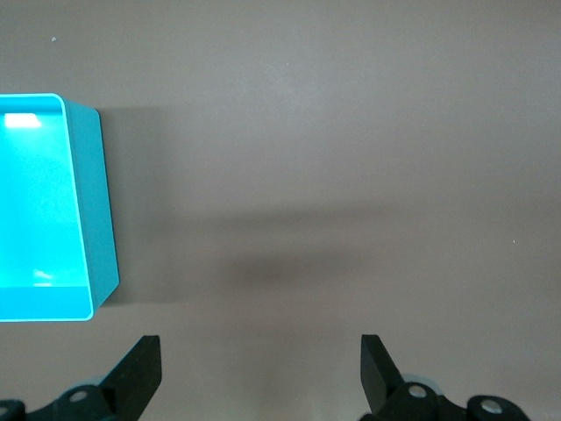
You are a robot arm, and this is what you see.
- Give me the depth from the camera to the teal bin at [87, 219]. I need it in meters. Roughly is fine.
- About 0.49 m from the camera.
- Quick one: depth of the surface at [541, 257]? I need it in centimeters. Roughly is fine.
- The surface at [541, 257] sits about 58 cm away.
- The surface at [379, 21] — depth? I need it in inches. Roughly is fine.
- Maybe 20 in.
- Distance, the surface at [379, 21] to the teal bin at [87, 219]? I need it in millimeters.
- ~518 mm
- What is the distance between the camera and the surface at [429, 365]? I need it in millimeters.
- The depth is 625 mm.
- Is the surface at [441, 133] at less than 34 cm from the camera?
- no
